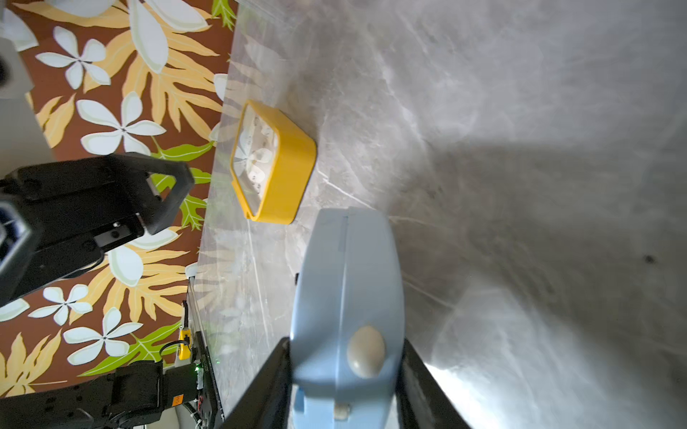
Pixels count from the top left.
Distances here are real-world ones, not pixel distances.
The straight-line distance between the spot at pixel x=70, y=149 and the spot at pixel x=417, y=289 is 729 millimetres.
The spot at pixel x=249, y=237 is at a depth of 380 millimetres.
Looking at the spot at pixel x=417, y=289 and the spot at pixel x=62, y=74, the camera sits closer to the spot at pixel x=417, y=289.
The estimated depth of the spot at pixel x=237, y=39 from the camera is 543 millimetres.
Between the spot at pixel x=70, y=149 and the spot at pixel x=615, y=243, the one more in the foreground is the spot at pixel x=615, y=243.
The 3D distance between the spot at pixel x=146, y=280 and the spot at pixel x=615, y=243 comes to 873 millimetres.
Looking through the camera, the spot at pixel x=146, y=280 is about 662 millimetres away.
